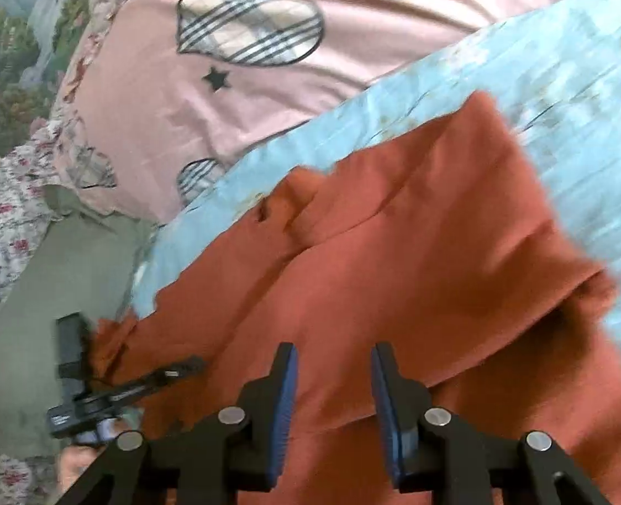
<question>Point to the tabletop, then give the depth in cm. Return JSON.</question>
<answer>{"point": null, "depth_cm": null}</answer>
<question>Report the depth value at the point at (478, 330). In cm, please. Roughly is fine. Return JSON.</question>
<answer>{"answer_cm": 16}</answer>
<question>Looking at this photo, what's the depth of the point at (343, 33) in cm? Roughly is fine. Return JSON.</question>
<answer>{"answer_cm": 35}</answer>
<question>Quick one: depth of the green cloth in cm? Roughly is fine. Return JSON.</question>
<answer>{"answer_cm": 55}</answer>
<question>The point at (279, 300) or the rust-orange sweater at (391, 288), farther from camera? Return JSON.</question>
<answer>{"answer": "point at (279, 300)"}</answer>
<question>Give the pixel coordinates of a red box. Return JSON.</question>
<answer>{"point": null}</answer>
